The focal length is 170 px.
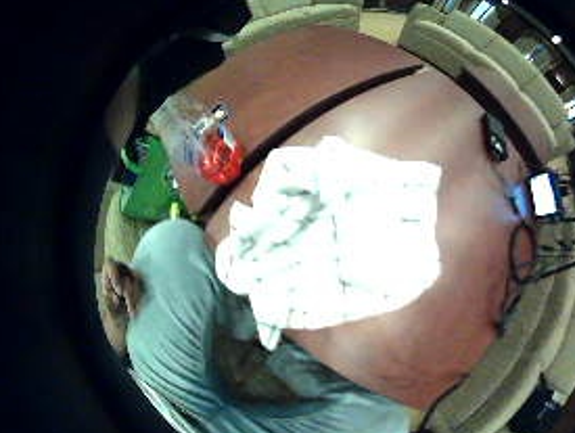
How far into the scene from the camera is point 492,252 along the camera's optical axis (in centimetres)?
14.6

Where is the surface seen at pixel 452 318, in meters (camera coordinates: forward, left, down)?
(0.149, -0.257, 0.173)

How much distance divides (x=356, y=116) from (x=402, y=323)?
0.372 metres

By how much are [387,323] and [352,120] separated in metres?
0.353

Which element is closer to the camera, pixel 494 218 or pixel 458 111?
pixel 494 218

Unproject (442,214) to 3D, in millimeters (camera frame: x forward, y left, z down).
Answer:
(196, -245, -9)

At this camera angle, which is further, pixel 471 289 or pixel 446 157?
pixel 446 157

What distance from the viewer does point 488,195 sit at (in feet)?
0.559

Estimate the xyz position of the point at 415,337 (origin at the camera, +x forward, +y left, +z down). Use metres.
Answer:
(0.166, -0.182, 0.193)

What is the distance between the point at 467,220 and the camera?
0.179m

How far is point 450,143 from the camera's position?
216 millimetres

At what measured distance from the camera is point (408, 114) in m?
0.253

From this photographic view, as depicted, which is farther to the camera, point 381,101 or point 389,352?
point 381,101

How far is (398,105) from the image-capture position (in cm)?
26.2

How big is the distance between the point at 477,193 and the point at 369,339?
34.6 cm

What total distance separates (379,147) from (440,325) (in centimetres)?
32.5

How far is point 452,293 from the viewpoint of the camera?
0.529ft

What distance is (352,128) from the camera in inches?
10.49

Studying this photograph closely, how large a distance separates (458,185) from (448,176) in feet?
0.092

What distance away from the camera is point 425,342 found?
0.513 ft

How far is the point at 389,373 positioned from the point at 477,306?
0.207 metres
